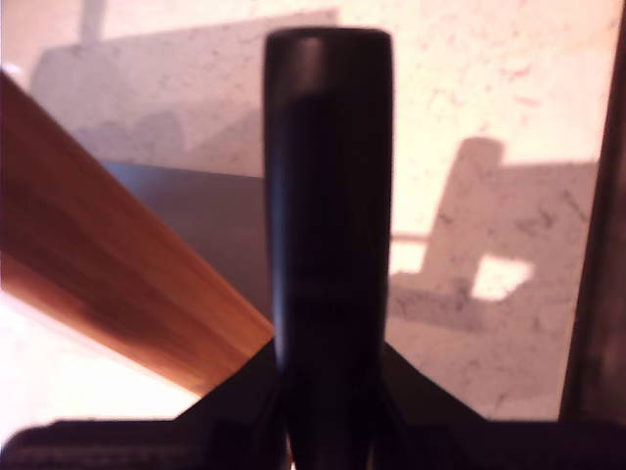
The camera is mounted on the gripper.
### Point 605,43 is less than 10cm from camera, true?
no

